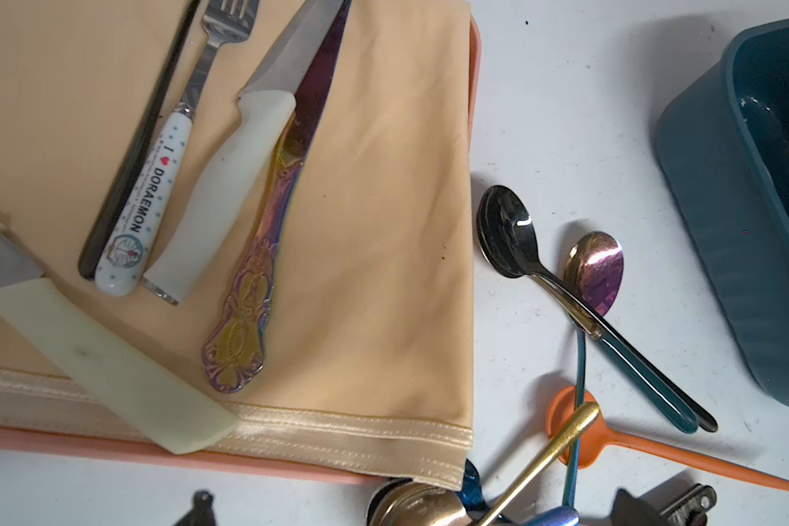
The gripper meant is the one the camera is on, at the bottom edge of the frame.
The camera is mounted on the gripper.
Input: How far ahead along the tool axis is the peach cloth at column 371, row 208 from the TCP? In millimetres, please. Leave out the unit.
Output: 153
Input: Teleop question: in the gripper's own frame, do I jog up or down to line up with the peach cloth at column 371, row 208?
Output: up
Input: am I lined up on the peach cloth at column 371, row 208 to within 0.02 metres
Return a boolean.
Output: false
